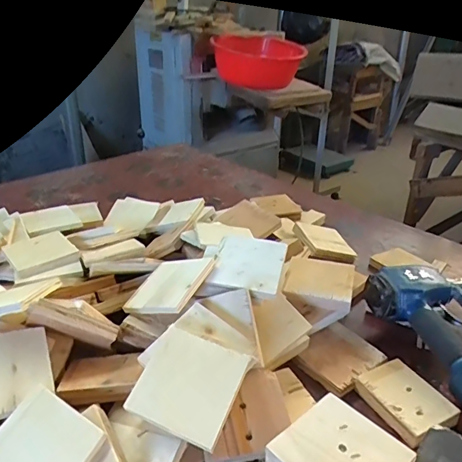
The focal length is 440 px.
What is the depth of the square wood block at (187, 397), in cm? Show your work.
Edge pixels: (208, 340), (167, 432)
True size ≈ 9.5 cm
Apparent size = √((208 − 167)² + (432 − 340)²) = 101 px
Distance = focal length × true size ÷ apparent size = 440 × 9.5 ÷ 101 = 41.4 cm
